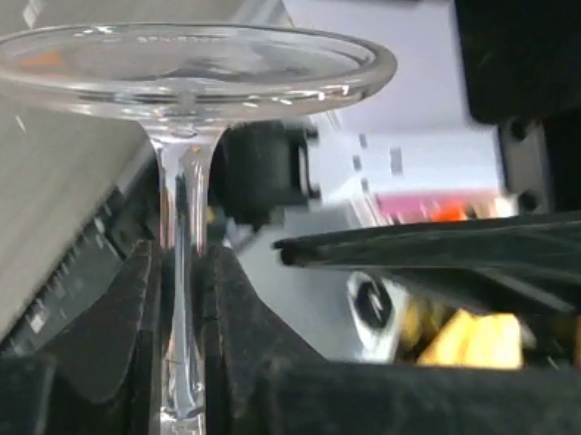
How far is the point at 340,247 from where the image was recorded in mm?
136

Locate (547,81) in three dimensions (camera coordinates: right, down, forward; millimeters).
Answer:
(67, -36, 178)

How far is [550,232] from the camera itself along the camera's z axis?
136 mm

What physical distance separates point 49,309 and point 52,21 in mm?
225

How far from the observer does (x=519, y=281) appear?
0.531 feet

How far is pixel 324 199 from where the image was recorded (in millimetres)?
505

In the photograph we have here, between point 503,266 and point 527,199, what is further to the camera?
point 527,199

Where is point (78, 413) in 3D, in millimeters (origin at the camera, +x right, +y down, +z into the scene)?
(-14, 13, 42)

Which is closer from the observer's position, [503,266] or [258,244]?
[503,266]

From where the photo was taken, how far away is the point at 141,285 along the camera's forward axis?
0.364 ft

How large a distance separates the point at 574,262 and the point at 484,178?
0.379 m

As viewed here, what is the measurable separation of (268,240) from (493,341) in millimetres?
859

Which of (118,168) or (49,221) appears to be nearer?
(49,221)

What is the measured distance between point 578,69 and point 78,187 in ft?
1.319

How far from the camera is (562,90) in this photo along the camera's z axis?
17.6 cm

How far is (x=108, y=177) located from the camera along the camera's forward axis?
52.1 cm

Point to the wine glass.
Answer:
(184,72)

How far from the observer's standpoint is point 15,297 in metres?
0.439
